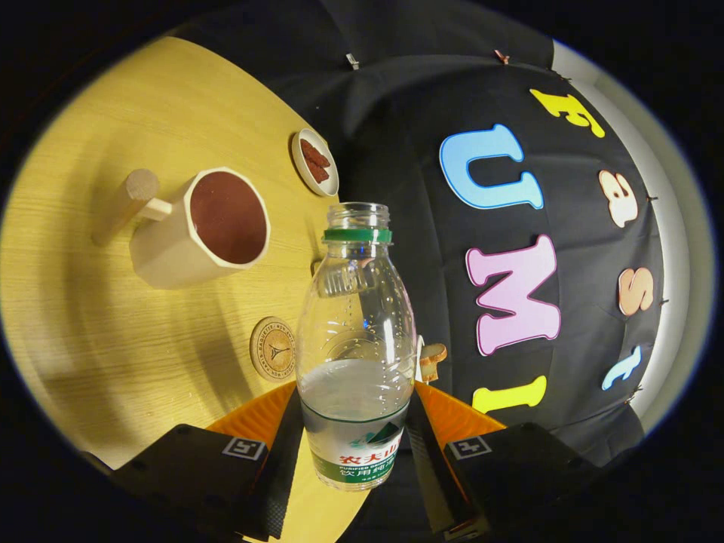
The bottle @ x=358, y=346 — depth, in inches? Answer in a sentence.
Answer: Along the camera's viewing axis, the bottle @ x=358, y=346 is 3.9 in out.
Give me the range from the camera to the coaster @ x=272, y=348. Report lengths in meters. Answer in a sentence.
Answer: The distance between the lens and the coaster @ x=272, y=348 is 0.283 m.
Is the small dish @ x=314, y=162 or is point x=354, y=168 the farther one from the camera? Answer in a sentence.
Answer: Between point x=354, y=168 and the small dish @ x=314, y=162, the one that lies farther from the camera is point x=354, y=168.
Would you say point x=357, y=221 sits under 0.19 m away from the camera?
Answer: Yes.
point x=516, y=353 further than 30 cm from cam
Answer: Yes.
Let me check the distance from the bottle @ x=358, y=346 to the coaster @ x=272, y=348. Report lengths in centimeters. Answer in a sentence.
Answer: From the bottle @ x=358, y=346 to the coaster @ x=272, y=348 it is 22.8 cm.
